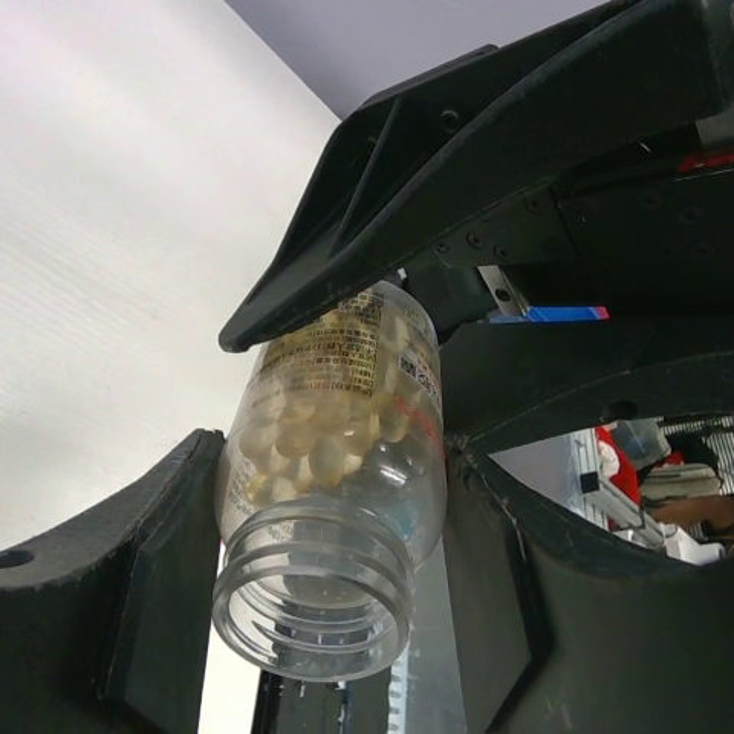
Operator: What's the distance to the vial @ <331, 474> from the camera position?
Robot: about 4.4 in
